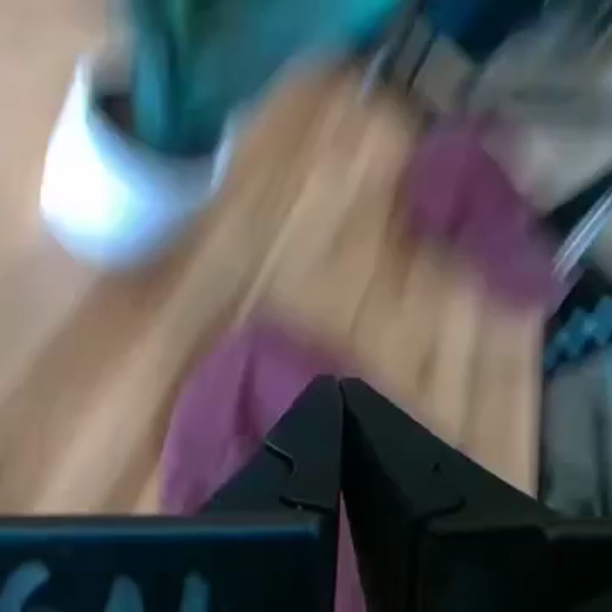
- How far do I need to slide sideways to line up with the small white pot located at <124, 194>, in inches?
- Probably 4.2 inches left.
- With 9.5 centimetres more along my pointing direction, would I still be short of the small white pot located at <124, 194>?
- Yes
